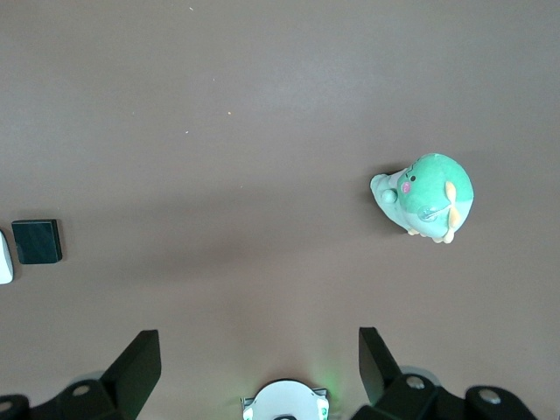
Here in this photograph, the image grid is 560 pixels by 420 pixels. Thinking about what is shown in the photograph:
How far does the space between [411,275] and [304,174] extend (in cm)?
30.2

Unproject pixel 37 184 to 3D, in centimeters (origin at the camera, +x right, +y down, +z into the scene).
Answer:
(-44.9, -5.0, 61.5)

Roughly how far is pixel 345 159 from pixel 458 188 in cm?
21.7

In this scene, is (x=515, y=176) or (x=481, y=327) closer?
(x=515, y=176)

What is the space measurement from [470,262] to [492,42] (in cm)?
41.2

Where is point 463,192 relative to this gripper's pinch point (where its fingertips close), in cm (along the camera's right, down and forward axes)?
(26.1, -8.5, 30.0)

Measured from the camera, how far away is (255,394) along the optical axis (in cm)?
73.3

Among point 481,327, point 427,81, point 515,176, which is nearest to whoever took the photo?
point 427,81

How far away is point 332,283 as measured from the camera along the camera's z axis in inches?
26.82

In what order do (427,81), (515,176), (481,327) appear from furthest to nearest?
(481,327)
(515,176)
(427,81)

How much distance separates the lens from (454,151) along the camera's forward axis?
0.630 meters

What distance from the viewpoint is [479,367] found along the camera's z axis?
2.429ft

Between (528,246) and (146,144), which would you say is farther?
(528,246)

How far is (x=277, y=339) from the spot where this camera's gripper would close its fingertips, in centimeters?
57.9

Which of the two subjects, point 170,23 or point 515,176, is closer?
point 170,23

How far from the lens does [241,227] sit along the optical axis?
2.128 feet

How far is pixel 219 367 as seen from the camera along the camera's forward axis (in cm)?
71.6

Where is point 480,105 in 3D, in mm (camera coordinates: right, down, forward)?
(363, -193, 612)

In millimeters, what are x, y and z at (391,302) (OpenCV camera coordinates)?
(226, 187, 696)

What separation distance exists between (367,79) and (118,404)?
0.603 meters

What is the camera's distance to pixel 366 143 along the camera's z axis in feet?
2.037

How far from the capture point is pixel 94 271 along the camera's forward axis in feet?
2.157

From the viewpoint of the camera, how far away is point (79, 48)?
56.7cm

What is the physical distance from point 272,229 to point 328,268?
13.7 centimetres

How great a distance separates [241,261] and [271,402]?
304mm

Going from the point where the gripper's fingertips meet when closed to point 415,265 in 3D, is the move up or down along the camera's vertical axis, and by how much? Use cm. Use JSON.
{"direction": "down", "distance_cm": 4.9}

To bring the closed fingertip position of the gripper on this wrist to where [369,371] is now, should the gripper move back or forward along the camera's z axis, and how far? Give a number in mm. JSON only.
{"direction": "back", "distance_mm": 28}
